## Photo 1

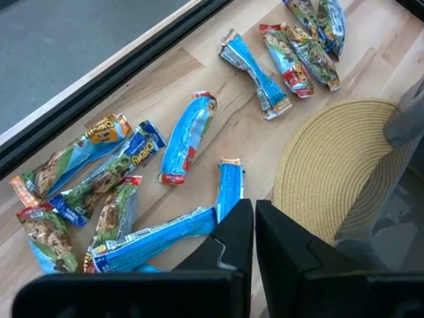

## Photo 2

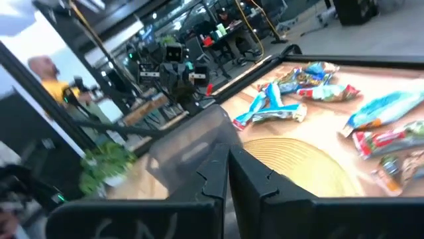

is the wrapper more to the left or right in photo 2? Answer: right
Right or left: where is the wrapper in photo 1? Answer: left
